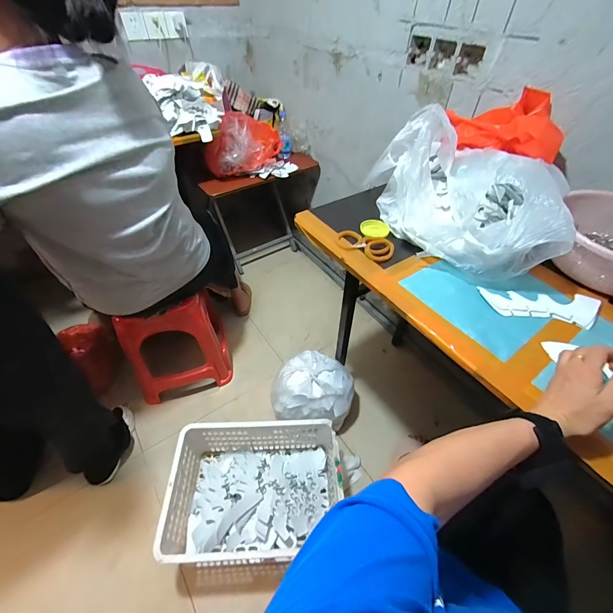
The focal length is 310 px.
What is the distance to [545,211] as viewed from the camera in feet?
1.749

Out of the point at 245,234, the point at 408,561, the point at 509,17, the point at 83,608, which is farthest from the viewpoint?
the point at 245,234

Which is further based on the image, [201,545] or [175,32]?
[175,32]

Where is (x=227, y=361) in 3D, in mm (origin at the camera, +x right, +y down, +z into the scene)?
(-317, 223, 1234)

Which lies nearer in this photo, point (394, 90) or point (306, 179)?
point (394, 90)

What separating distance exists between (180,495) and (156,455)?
0.290 meters

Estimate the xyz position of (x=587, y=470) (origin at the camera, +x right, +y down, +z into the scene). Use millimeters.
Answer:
(352, 205, 382)

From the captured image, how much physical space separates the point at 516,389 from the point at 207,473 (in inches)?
36.46

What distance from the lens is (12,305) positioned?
2.219ft

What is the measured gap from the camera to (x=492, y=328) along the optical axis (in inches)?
20.71

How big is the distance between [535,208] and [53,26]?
0.865 metres

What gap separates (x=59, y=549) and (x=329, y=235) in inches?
46.68

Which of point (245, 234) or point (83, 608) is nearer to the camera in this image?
point (83, 608)

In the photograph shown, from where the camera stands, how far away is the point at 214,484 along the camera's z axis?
0.954 metres

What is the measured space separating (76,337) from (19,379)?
1.985 ft

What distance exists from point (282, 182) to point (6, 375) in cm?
143.3

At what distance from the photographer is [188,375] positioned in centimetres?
114.3

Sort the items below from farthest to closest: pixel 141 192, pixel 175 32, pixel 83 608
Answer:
pixel 175 32, pixel 83 608, pixel 141 192

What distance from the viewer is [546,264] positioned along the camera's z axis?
65.1cm

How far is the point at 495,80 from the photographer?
81.8 cm

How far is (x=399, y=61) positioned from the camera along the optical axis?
3.296 feet

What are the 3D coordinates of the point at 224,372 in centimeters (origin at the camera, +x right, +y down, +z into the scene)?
(-33.0, 26.7, 122.8)

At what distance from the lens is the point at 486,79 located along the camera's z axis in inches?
32.85
